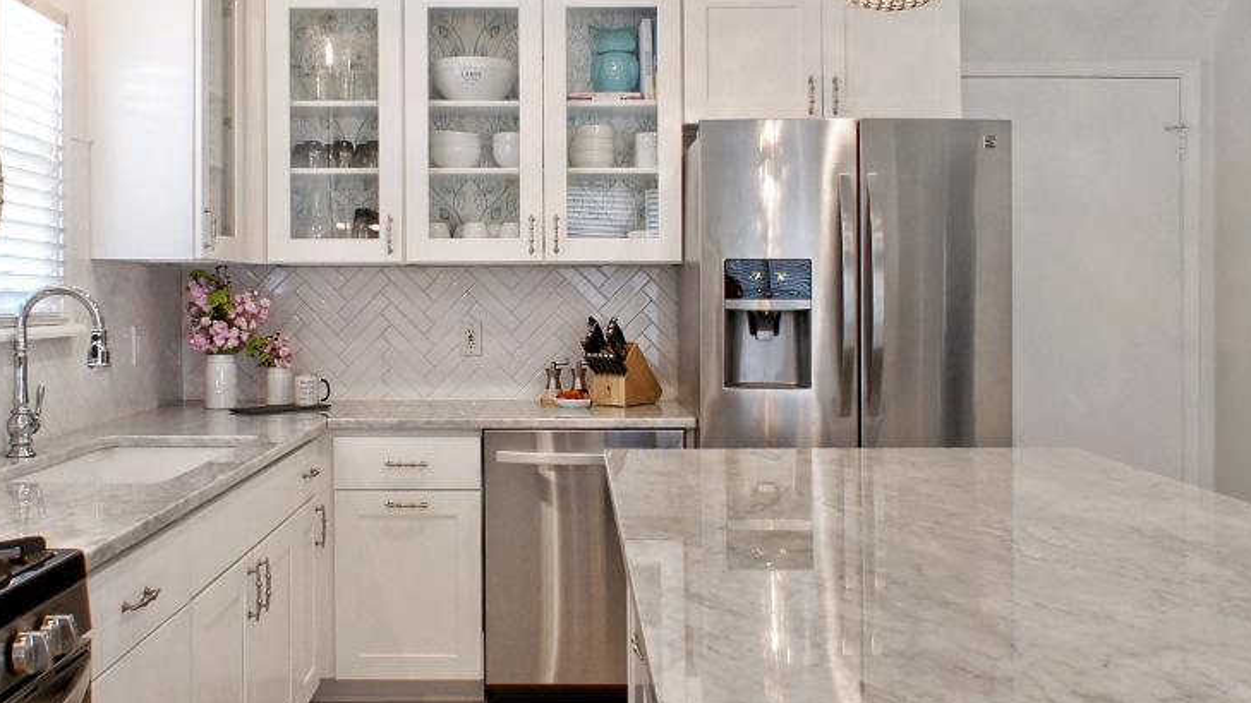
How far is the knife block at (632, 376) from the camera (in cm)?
394.4
